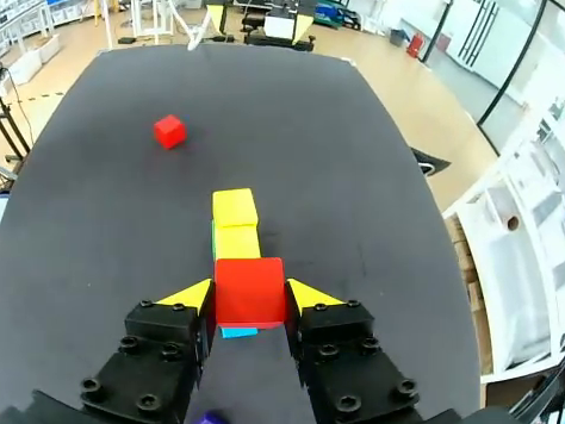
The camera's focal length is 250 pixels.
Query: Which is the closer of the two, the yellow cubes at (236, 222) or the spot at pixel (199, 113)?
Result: The yellow cubes at (236, 222)
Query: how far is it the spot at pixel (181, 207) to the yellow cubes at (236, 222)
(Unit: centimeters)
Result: 12.4 cm
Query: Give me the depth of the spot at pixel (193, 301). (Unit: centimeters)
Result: 8.6 cm
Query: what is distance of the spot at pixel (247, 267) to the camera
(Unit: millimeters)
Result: 122 mm
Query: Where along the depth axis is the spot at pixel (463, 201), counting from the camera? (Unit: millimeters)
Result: 1240 mm
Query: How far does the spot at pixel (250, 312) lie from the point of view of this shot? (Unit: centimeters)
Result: 10.6 cm
